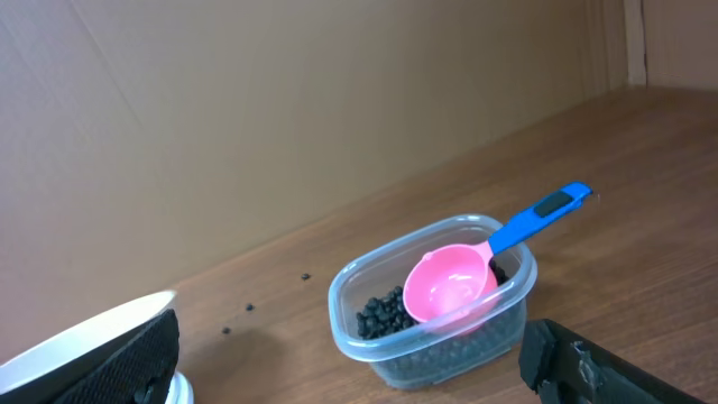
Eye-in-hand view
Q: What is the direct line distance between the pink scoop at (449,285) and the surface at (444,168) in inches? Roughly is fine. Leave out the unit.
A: 14
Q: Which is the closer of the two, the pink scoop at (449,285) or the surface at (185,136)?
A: pink scoop at (449,285)
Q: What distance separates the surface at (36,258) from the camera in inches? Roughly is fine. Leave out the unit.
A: 24
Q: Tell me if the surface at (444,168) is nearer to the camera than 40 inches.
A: yes
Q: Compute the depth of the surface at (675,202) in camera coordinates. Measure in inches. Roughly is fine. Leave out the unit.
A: 14
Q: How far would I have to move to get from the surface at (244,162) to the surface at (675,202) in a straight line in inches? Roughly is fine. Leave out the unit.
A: 22
